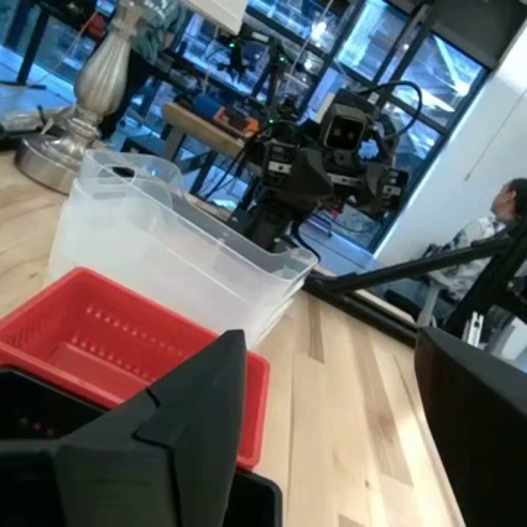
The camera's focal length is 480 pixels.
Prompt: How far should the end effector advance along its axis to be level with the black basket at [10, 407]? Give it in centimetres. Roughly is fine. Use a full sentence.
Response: The axial distance from the jaws to the black basket at [10, 407] is 9 cm.

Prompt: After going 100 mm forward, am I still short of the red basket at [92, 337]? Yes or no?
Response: Yes

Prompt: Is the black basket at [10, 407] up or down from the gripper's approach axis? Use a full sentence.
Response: In gripper coordinates, the vertical direction toward the black basket at [10, 407] is down.

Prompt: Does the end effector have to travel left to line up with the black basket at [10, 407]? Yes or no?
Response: Yes

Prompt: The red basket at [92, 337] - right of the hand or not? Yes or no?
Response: No

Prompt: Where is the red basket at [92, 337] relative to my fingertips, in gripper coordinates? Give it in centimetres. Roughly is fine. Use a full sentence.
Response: The hand-frame displacement from the fingertips to the red basket at [92, 337] is 15 cm to the left, 11 cm down and 21 cm forward.

